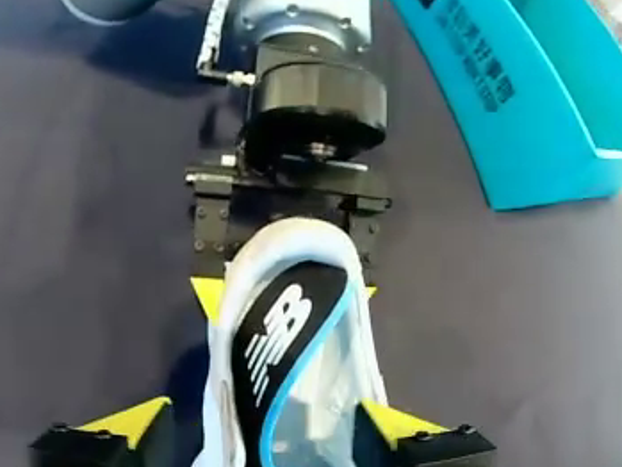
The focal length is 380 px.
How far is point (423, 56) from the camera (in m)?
0.361
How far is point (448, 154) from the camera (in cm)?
33.1
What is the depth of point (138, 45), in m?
0.315
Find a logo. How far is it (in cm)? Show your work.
Pixel: (286, 318)
Edges: (250, 381), (300, 290)
Apparent span = sqrt((300 - 250)^2 + (381 - 290)^2) = 104 px
Actual span: about 5.0 cm
Distance from the camera = focal length * actual span / apparent span = 380 * 5.0 / 104 = 18.3 cm
